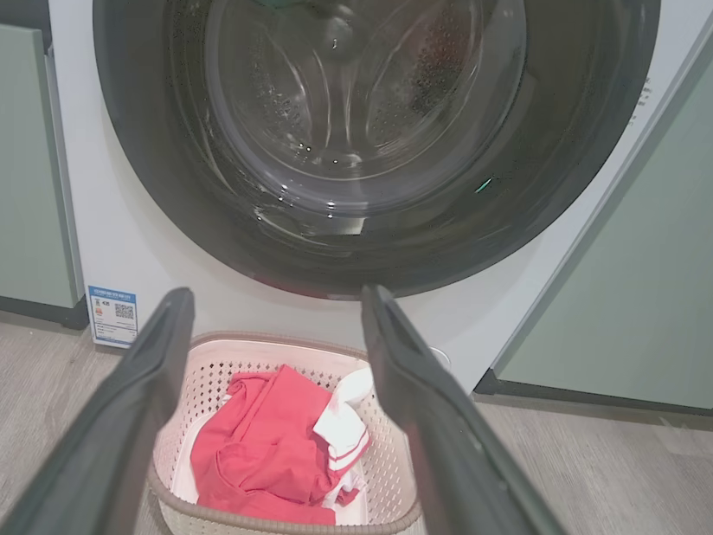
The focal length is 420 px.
Say the depth of the spot at pixel (699, 119).
(A) 502 millimetres (B) 233 millimetres
Answer: A
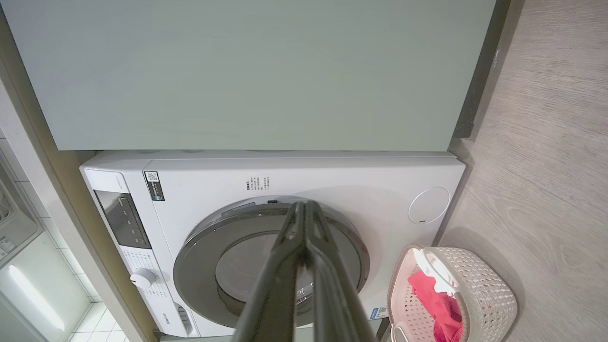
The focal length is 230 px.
Say the depth of the spot at pixel (225, 217).
(A) 3880 millimetres (B) 1959 millimetres (C) 500 millimetres (D) 989 millimetres
Answer: C
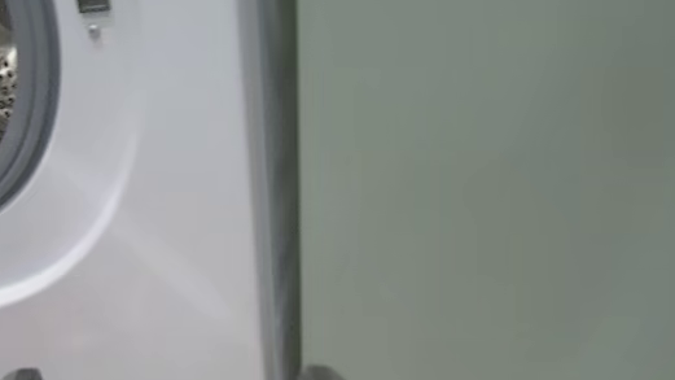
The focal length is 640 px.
Say the depth of the spot at pixel (179, 11).
(A) 210 millimetres (B) 433 millimetres (C) 101 millimetres
Answer: B
